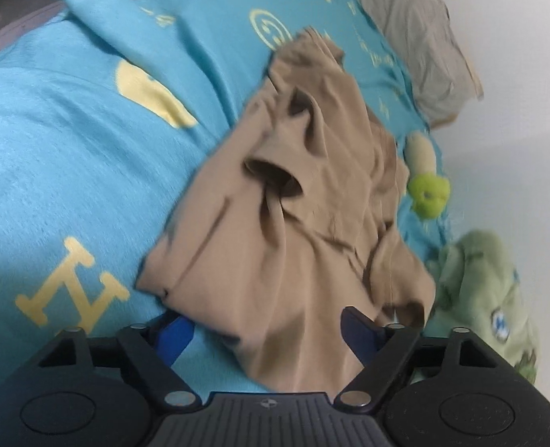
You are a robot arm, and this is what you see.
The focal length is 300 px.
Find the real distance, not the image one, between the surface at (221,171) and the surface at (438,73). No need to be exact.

They're about 1071 mm apart.

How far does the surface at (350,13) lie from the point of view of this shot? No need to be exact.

Somewhere near 622 mm.

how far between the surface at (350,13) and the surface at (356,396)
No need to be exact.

Somewhere around 834 mm.

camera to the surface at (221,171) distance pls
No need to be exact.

168 mm from the camera.

